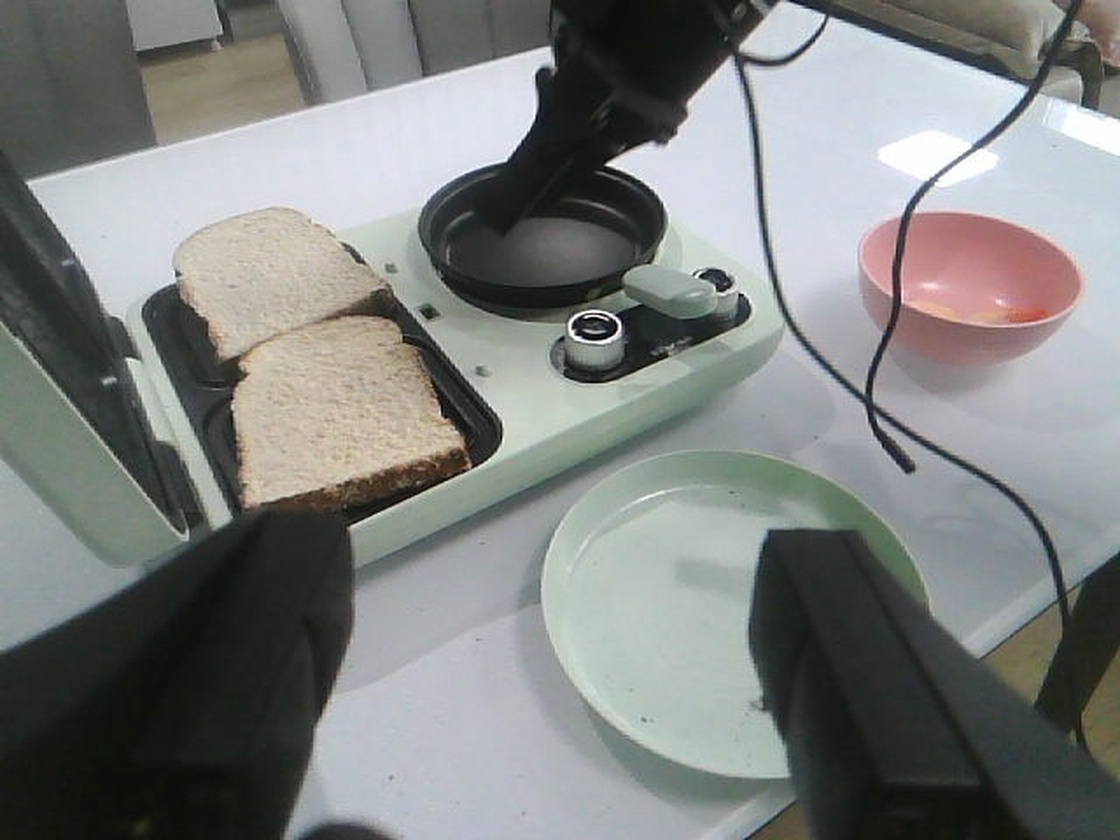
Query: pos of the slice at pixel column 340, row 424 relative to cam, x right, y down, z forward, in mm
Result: (-113, 22, 440)
